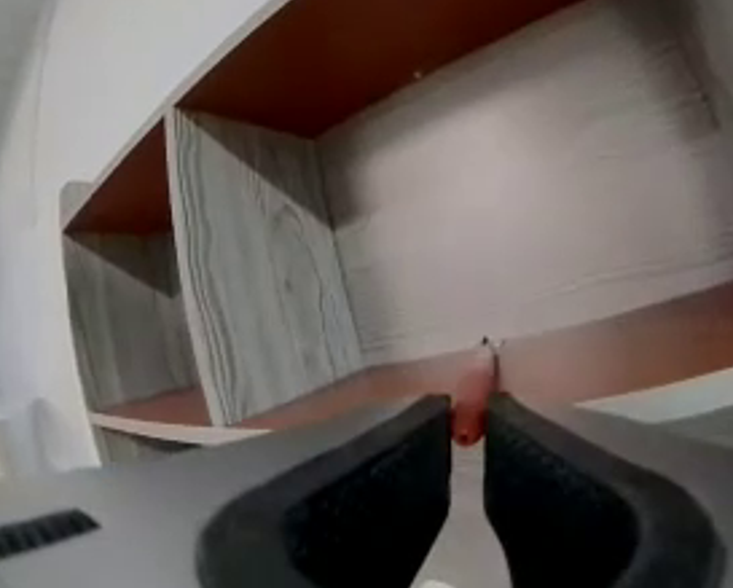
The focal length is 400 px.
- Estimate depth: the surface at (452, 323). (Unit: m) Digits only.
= 0.288
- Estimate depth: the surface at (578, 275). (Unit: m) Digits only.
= 0.227
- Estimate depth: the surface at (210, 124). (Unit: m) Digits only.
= 0.270
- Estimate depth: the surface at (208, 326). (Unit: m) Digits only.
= 0.250
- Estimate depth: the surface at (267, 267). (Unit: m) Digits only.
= 0.289
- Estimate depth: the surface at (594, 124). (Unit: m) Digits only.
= 0.203
